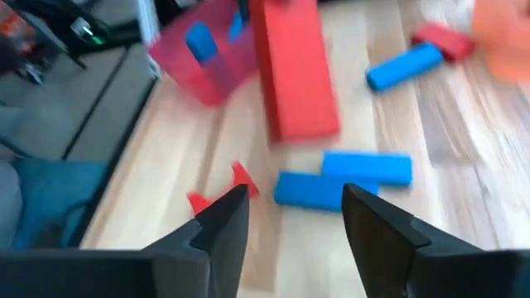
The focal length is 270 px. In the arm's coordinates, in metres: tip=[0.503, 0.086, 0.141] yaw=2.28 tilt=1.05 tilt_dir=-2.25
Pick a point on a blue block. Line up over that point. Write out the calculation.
Blue block: at (420, 60)
Spot straight below the gripper: (334, 274)
Gap right in the picture ≈ 0.124 m
Gap up in the picture ≈ 0.198 m
Picture right, in the arm's axes = (cos(yaw), sin(yaw)) = (cos(2.28), sin(2.28)) = (-0.651, 0.759)
Picture up, in the arm's axes = (-sin(yaw), cos(yaw)) = (-0.759, -0.651)
Move = gap right × picture right + gap up × picture up = 0.124 × (-0.651, 0.759) + 0.198 × (-0.759, -0.651) = (-0.231, -0.035) m
Target = tip + move = (0.503, 0.086) + (-0.231, -0.035) = (0.272, 0.051) m
Length of the move = √((-0.231)² + (-0.035)²) = 0.234 m
Lined up already (within 0.02 m)? 0.234 ≥ 0.02, so no
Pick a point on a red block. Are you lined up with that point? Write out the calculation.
Red block: at (455, 45)
Spot straight below the gripper: (334, 274)
Gap right in the picture ≈ 0.162 m
Gap up in the picture ≈ 0.209 m
Picture right, in the arm's axes = (cos(yaw), sin(yaw)) = (cos(2.28), sin(2.28)) = (-0.651, 0.759)
Picture up, in the arm's axes = (-sin(yaw), cos(yaw)) = (-0.759, -0.651)
Move = gap right × picture right + gap up × picture up = 0.162 × (-0.651, 0.759) + 0.209 × (-0.759, -0.651) = (-0.264, -0.013) m
Target = tip + move = (0.503, 0.086) + (-0.264, -0.013) = (0.239, 0.073) m
Length of the move = √((-0.264)² + (-0.013)²) = 0.264 m
Lined up (within 0.02 m)? 0.264 ≥ 0.02, so no
